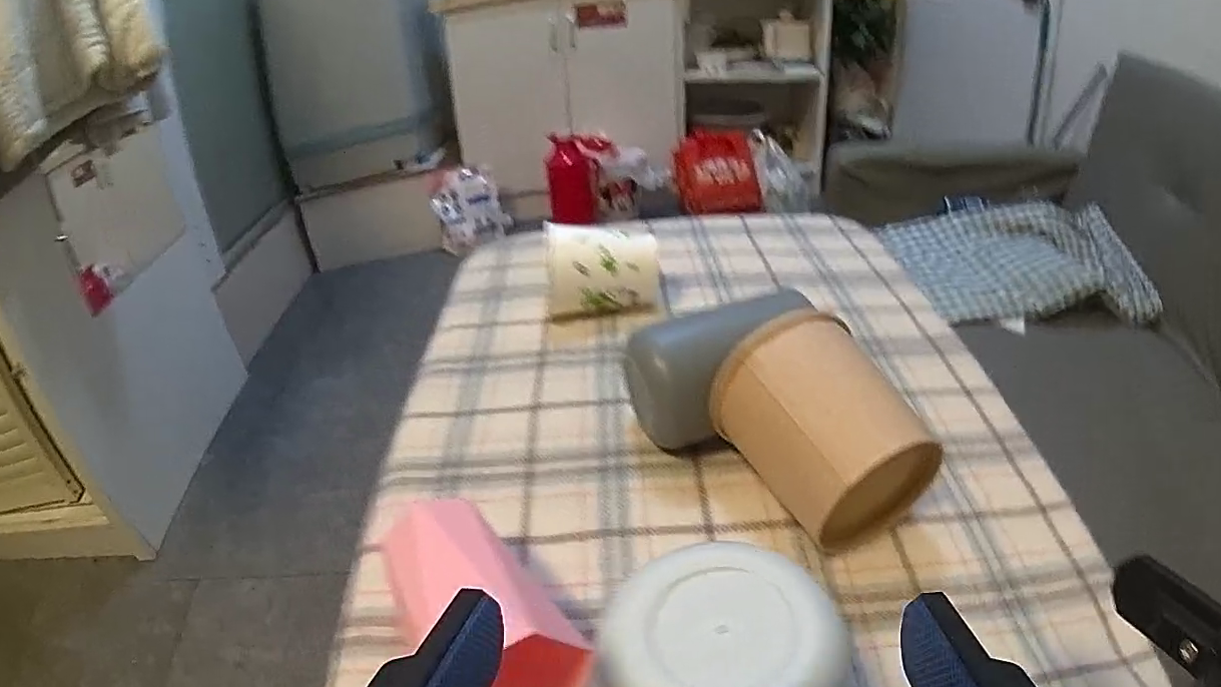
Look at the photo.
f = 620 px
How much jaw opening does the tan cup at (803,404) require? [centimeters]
7.2 cm

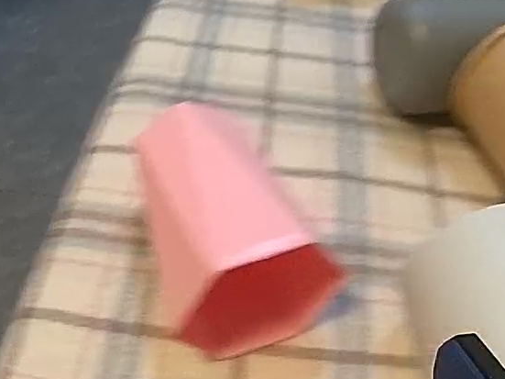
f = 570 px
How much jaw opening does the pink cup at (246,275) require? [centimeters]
5.4 cm

